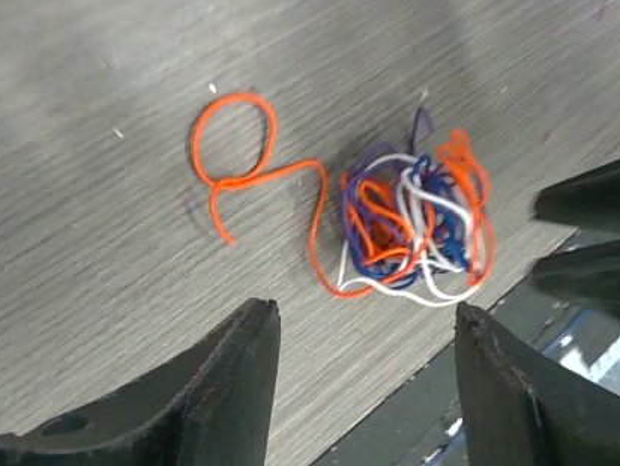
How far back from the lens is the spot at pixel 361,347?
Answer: Approx. 27.4 cm.
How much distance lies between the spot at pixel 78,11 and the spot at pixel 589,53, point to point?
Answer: Approx. 24.7 cm.
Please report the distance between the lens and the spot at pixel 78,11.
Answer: Approx. 18.2 cm.
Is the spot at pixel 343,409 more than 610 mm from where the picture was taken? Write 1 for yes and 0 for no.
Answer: 0
